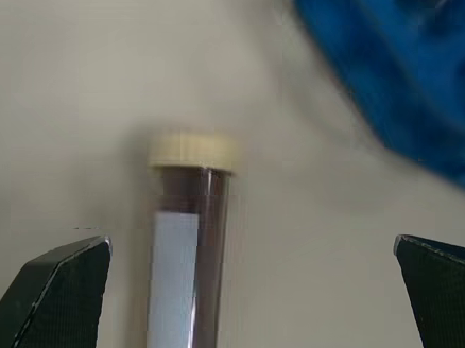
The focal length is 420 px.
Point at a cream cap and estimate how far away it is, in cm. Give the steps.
Position in the image: (173, 149)
Endpoints: (193, 166), (195, 133)
Size in the image = √((195 − 193)² + (166 − 133)²) = 33 px
Actual size ≈ 1.2 cm
Depth = focal length × actual size ÷ size in the image = 420 × 1.2 ÷ 33 = 15.3 cm
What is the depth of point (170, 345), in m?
0.150
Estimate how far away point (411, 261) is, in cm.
9.5
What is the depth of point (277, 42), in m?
0.183
